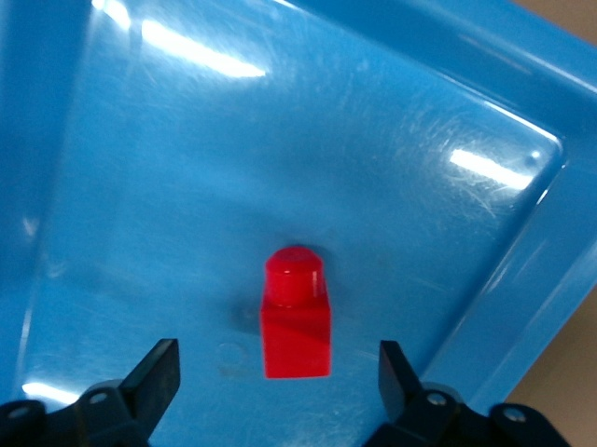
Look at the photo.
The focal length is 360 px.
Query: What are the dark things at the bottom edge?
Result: black gripper fingers
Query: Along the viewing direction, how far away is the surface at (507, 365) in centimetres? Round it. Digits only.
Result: 18
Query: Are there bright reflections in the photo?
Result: yes, several white glares
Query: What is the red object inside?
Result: a blue tray
